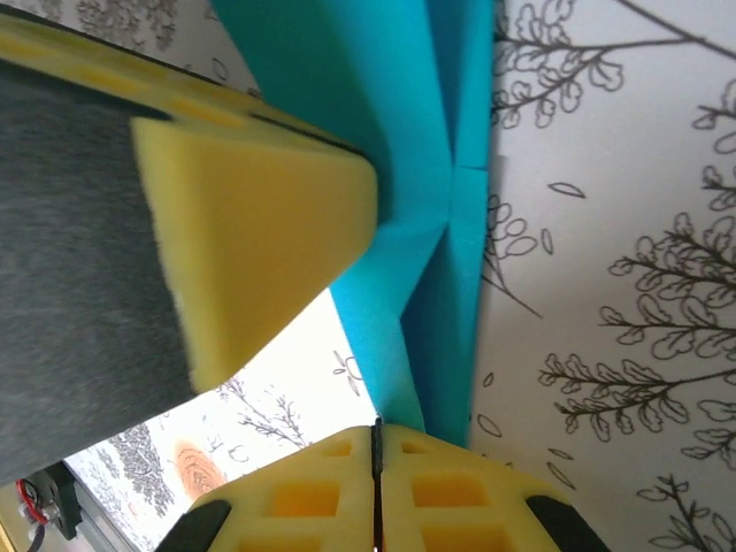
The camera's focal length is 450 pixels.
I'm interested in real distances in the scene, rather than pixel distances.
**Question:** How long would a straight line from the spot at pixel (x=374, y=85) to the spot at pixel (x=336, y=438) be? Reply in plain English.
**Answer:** The spot at pixel (x=374, y=85) and the spot at pixel (x=336, y=438) are 62mm apart.

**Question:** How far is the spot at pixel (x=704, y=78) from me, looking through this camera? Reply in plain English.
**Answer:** In this image, the depth of the spot at pixel (x=704, y=78) is roughly 50mm.

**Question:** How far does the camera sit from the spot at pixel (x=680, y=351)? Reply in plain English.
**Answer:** In camera coordinates, the spot at pixel (x=680, y=351) has a depth of 60mm.

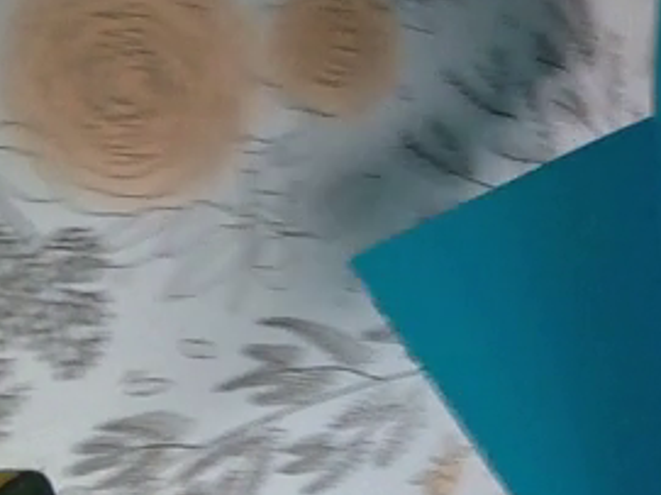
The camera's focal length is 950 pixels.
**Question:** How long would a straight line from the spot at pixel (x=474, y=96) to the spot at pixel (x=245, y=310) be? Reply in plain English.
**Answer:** The spot at pixel (x=474, y=96) and the spot at pixel (x=245, y=310) are 72mm apart.

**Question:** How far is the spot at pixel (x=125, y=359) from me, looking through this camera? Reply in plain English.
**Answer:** In this image, the depth of the spot at pixel (x=125, y=359) is roughly 162mm.

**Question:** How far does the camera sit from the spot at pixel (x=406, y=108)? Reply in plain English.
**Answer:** In camera coordinates, the spot at pixel (x=406, y=108) has a depth of 195mm.

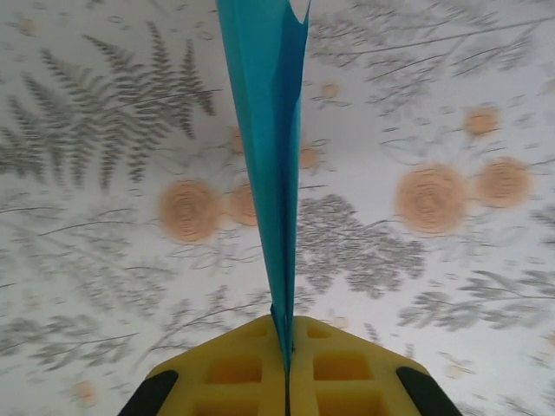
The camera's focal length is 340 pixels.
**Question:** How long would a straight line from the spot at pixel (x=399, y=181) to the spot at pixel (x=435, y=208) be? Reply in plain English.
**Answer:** The spot at pixel (x=399, y=181) and the spot at pixel (x=435, y=208) are 27mm apart.

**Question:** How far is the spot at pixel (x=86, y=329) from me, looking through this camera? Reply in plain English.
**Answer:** In this image, the depth of the spot at pixel (x=86, y=329) is roughly 221mm.

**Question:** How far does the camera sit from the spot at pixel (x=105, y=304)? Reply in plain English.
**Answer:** In camera coordinates, the spot at pixel (x=105, y=304) has a depth of 219mm.

